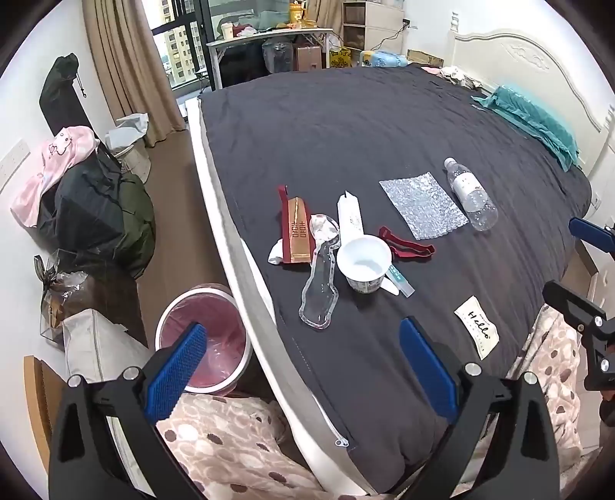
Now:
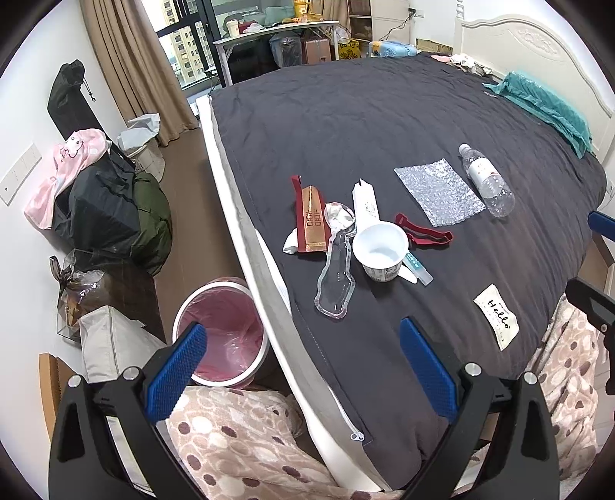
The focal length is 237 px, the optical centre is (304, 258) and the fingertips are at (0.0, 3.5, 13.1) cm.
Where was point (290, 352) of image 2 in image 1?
[274, 360]
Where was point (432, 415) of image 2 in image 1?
[422, 419]
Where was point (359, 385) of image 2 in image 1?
[342, 393]
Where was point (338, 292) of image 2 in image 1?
[322, 303]
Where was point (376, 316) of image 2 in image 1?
[358, 327]
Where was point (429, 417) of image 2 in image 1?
[413, 423]
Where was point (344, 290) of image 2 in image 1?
[327, 301]
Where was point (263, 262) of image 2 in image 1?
[248, 271]
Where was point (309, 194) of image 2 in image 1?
[295, 205]
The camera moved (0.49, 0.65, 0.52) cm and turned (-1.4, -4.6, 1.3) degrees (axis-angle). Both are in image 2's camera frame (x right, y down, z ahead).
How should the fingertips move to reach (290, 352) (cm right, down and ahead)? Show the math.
Same point in image 1: (274, 360)
Lens distortion: small
With the camera's turn undone = (274, 360) rotated by (1.4, 4.6, -1.3) degrees = (296, 353)
Parallax in x = 296 - 290 = 6 px, too small to triangulate
Depth by eye ≈ 26.3 cm
Right of the camera ≈ -1.7 cm
Down from the camera ≈ 11.1 cm
From the fingertips = (right, down, depth) - fingertips = (-1.7, 11.1, 26.3) - (0.0, 3.5, 13.1) = (-1.7, 7.6, 13.2) cm
Between the fingers? no
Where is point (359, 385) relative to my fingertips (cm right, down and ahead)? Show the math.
Same point in image 1: (342, 393)
Lens distortion: too large to triangulate
Depth by eye ≈ 22.4 cm
Right of the camera ≈ 5.9 cm
Down from the camera ≈ 13.7 cm
From the fingertips = (right, down, depth) - fingertips = (5.9, 13.7, 22.4) - (0.0, 3.5, 13.1) = (5.9, 10.2, 9.3) cm
Between the fingers? no
